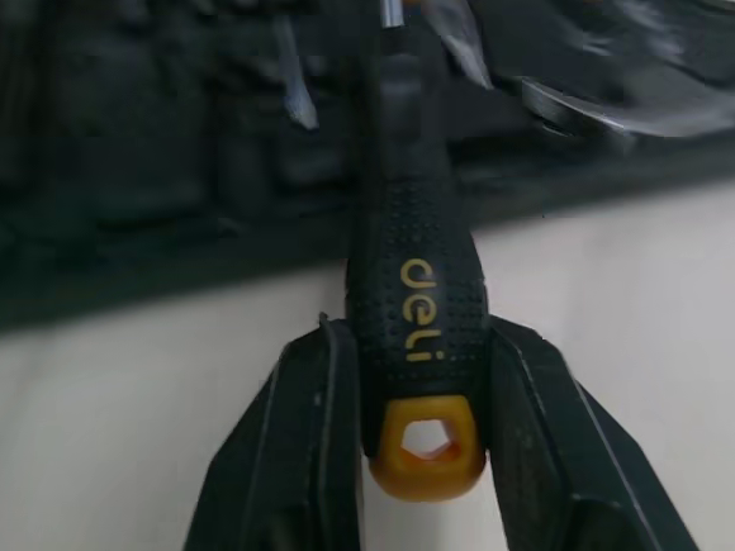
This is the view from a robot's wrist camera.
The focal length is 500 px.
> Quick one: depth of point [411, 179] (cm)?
9.4 centimetres
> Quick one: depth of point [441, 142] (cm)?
10.1 centimetres
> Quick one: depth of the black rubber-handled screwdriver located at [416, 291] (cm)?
8.2 centimetres
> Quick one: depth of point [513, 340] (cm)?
7.9 centimetres
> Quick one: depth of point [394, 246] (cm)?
8.6 centimetres
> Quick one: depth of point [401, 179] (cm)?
9.4 centimetres
